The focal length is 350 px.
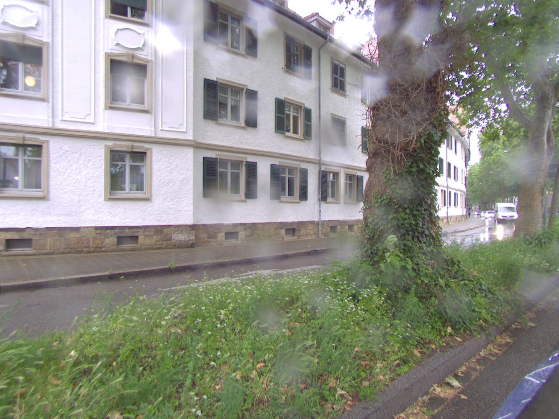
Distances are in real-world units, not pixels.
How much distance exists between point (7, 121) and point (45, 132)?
1.02 meters

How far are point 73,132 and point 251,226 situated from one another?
7297mm

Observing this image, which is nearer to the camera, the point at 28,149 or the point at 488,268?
the point at 488,268

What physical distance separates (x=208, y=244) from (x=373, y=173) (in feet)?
30.4

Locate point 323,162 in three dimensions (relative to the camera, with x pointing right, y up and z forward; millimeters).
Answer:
(2268, 2321, 18078)

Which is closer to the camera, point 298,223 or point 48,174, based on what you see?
point 48,174

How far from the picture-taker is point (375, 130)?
5.04 metres

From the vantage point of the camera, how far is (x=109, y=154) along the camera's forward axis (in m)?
11.4

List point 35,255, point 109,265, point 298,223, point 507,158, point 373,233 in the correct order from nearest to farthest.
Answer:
point 373,233 < point 109,265 < point 35,255 < point 298,223 < point 507,158

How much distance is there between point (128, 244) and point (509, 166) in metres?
51.8

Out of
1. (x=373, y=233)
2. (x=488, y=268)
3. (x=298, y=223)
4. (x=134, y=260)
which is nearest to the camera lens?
(x=373, y=233)

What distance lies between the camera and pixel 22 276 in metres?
7.36

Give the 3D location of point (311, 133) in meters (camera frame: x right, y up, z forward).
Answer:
(1.59, 3.63, 17.35)

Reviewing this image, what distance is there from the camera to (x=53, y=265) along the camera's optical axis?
8.62 metres

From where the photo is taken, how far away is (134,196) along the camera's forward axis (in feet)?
38.1

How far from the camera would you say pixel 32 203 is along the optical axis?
10.3 m

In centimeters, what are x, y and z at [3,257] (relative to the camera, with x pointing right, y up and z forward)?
(-814, -135, 976)

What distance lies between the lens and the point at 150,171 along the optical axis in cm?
1194

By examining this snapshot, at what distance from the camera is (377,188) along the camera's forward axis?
16.5 ft

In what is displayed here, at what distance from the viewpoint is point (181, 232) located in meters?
12.4

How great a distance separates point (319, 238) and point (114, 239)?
940 centimetres

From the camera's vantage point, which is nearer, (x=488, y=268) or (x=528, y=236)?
(x=488, y=268)

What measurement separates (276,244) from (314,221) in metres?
4.08
